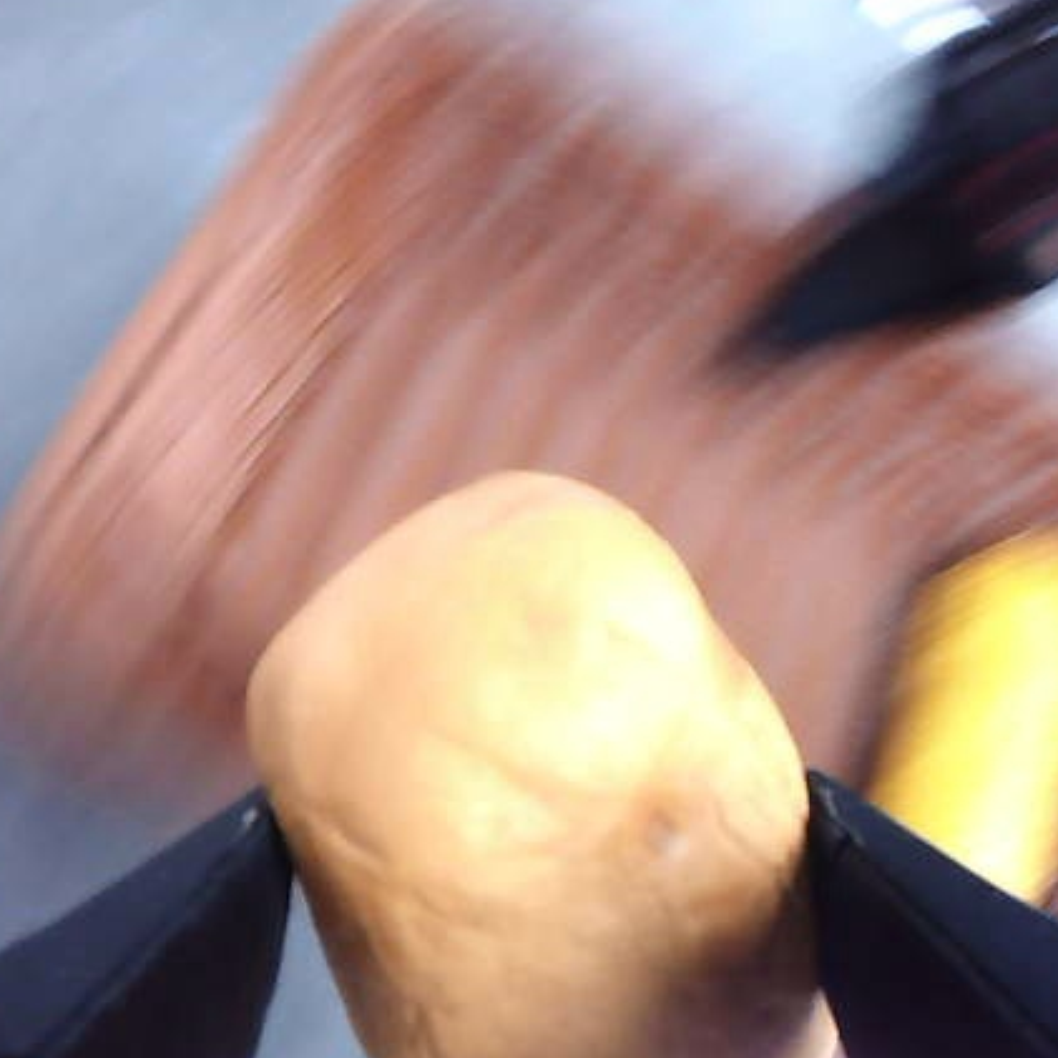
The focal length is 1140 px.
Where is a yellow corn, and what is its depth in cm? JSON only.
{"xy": [1006, 694], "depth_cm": 33.9}
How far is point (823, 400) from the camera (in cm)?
37.9
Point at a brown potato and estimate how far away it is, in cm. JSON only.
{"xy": [541, 858], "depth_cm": 10.4}
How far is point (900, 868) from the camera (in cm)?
10.8
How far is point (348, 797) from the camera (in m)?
0.107
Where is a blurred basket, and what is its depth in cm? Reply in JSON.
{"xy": [355, 405], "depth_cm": 34.6}
